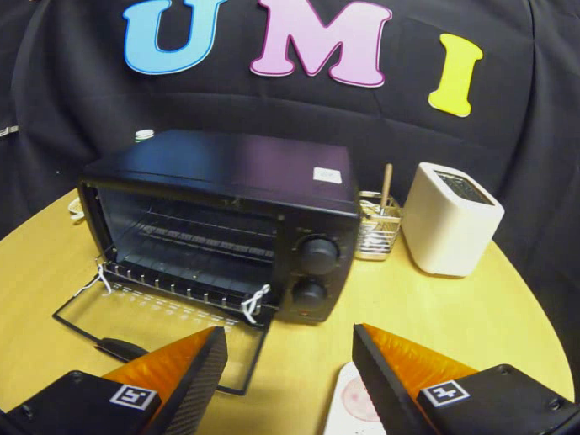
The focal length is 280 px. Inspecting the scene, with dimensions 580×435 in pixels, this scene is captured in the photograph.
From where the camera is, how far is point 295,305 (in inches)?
11.51

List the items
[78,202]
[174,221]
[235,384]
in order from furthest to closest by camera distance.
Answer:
1. [78,202]
2. [174,221]
3. [235,384]

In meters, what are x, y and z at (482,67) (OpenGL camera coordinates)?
(0.606, 0.544, -0.578)

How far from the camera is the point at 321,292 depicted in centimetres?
28.2

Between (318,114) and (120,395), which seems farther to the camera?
(318,114)

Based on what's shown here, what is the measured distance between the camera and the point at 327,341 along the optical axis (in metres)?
0.306

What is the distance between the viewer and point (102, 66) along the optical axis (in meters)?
0.556

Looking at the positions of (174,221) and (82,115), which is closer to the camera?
(174,221)

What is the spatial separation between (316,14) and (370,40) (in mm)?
165

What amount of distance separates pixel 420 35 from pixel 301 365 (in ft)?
2.957

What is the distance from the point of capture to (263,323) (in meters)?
0.312

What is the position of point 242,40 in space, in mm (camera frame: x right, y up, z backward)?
(-124, 528, -570)

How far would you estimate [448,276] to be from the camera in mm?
417

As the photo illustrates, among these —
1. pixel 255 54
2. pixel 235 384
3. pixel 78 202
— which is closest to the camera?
pixel 235 384

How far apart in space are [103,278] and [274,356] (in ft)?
0.873

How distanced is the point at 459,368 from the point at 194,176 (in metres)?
0.278

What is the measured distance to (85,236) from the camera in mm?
426

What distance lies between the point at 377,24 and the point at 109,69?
77.7 cm

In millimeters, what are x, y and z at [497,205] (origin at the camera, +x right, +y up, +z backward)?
(345, 23, -363)

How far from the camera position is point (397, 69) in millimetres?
611

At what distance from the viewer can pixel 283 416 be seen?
20.9 centimetres

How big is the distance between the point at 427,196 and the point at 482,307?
0.242m

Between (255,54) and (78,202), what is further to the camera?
(255,54)
